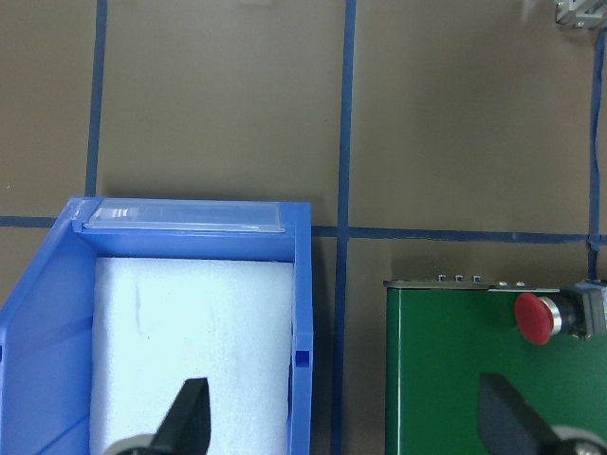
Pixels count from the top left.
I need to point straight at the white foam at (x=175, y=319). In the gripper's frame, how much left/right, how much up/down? 12.7 centimeters left, 4.6 centimeters down
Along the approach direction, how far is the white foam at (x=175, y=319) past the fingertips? 21.5 centimeters
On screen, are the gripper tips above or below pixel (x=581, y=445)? Above
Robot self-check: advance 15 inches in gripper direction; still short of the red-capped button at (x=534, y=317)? No
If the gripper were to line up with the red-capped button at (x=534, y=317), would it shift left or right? Right
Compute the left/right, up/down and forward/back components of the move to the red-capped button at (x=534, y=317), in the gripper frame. 16.0 centimeters right, 2.9 centimeters down, 17.4 centimeters forward
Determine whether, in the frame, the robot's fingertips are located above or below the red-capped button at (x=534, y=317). Below
